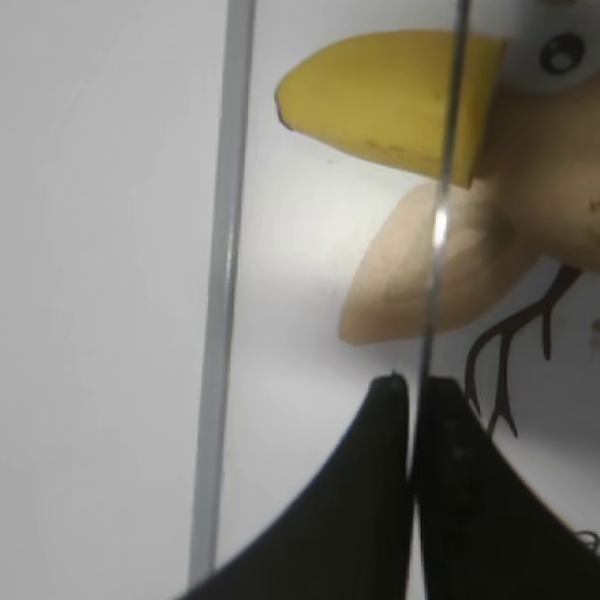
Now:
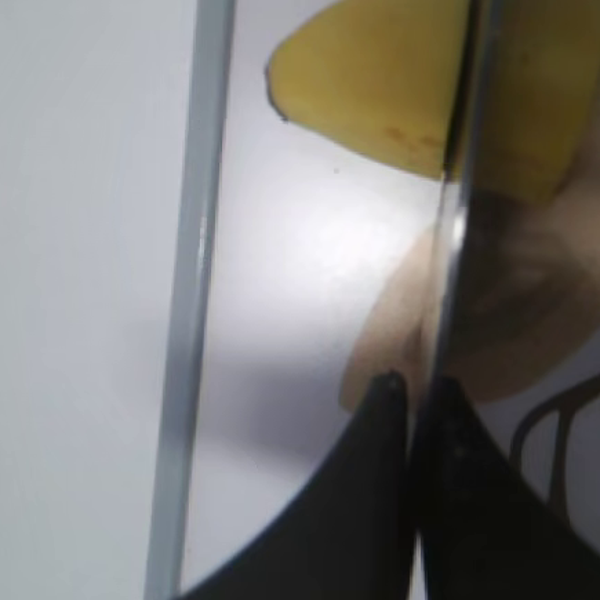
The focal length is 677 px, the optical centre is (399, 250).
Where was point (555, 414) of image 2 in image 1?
[498, 337]
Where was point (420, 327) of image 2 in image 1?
[396, 277]
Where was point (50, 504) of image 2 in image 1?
[122, 423]
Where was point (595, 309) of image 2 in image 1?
[524, 258]
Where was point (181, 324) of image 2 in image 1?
[218, 281]
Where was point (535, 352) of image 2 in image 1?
[481, 291]
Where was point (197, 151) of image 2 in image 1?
[227, 150]
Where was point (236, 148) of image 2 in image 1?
[255, 147]
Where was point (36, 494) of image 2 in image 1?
[112, 416]
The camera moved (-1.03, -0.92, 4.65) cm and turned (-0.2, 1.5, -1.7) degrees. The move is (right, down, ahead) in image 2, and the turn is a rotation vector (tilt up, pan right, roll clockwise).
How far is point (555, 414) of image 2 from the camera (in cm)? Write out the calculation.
Match in image 1: (498, 337)
Lens distortion: small
Without the rotation = (498, 337) rotated by (0.2, -1.5, 1.7) degrees = (477, 337)
Shift in x = 477 − 555 = -78 px
Pixels from centre = 477 − 399 = 78 px
Depth = (focal length × move right − pixels from centre × move ahead) / shift = (677 × (-1.03) − 78 × 4.65) / (-78) = (-697.31 − 362.7) / (-78) = -1060.01 / (-78) = 13.6 cm
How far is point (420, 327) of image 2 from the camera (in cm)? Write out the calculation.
Match in image 1: (396, 277)
Lens distortion: small
Without the rotation = (396, 277) rotated by (0.2, -1.5, 1.7) degrees = (378, 274)
Shift in y = 274 − 327 = -53 px
Pixels from centre = 274 − 250 = 24 px
Depth = (focal length × move down − pixels from centre × move ahead) / shift = (677 × (-0.92) − 24 × 4.65) / (-53) = (-622.84 − 111.6) / (-53) = -734.44 / (-53) = 13.9 cm
